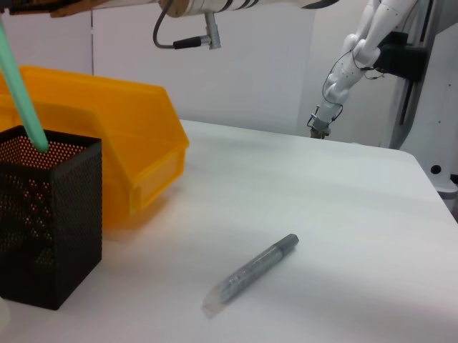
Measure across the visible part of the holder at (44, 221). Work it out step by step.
True size ≈ 13.5 cm
Opposite edges: (51, 131), (51, 309)
Size in the image = 309 − 131 = 178 px
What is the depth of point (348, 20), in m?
2.301
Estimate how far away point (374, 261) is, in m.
0.414
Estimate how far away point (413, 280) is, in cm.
39.0
